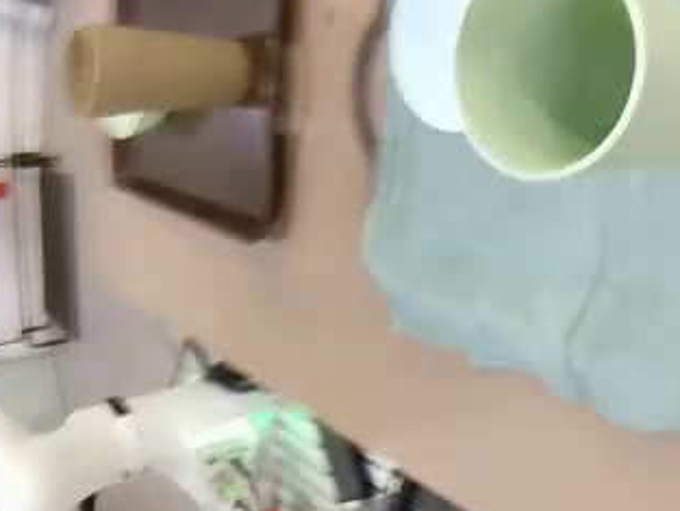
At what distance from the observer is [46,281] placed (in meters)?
4.27

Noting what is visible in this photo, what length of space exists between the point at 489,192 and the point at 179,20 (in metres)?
0.47

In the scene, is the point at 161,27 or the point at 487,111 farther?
the point at 161,27

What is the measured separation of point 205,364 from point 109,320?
8.521 feet

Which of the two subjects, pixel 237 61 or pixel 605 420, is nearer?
pixel 605 420

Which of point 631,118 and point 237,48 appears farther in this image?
point 237,48

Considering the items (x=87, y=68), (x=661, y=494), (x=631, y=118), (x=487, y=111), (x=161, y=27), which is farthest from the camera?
(x=161, y=27)

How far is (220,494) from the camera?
1.06m

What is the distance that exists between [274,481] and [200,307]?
0.33m

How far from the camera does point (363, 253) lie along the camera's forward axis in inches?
22.68

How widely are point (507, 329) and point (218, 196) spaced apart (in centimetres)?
40.6

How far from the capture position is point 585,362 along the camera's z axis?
1.415 ft

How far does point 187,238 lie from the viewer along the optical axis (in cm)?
87.4

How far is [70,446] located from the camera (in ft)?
3.08

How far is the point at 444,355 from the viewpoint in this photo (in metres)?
0.56

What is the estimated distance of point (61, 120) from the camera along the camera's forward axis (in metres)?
3.85

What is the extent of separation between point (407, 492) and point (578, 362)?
43.7cm

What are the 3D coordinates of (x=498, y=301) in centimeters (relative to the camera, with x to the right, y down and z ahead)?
(9.9, 2.8, 48.5)

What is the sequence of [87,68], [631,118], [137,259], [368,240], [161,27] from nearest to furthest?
[631,118], [368,240], [87,68], [161,27], [137,259]

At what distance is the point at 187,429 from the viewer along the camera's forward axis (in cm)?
104.2

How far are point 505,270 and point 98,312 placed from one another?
3443 mm

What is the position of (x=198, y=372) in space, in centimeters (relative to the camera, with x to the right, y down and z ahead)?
(-20.9, 16.9, 113.8)

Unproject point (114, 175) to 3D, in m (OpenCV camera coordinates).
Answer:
(-0.291, -0.108, 0.989)
